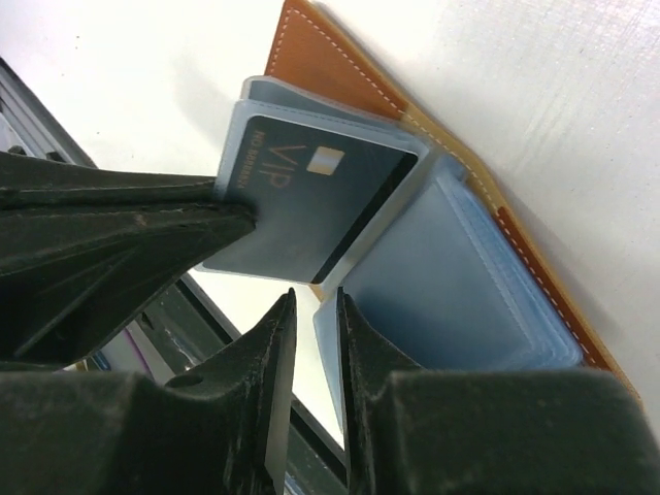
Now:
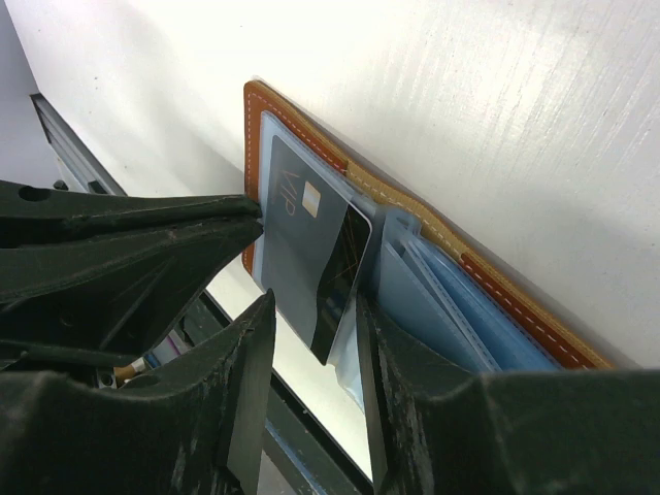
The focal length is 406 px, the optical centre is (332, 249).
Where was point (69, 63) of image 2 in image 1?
[44, 20]
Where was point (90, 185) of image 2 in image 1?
[47, 156]
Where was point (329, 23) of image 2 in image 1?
out of view
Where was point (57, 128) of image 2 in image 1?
[12, 94]
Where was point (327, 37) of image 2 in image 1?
out of view
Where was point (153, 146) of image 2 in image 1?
[137, 109]
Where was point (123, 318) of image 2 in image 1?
moved
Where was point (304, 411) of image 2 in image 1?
hidden
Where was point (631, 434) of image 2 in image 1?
on the gripper
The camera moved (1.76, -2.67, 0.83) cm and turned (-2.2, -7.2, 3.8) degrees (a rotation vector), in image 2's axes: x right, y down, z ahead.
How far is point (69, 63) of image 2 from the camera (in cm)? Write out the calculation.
Same point in image 1: (44, 20)
Lens distortion: small
With the camera's turn undone = (44, 20) rotated by (2.2, 7.2, -3.8) degrees = (96, 35)
Disparity in y = 35 - 63 = -28 px
Pixels from centre = 35 - 249 = -214 px
Depth = (focal length * move down - pixels from centre * move ahead) / disparity = (406 * (-2.67) - (-214) * 0.83) / (-28) = (-1084.02 - (-177.62)) / (-28) = -906.4 / (-28) = 32.4 cm
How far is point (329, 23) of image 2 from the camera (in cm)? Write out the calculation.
Same point in image 1: out of view, so can't triangulate
Depth ≈ 11.2 cm
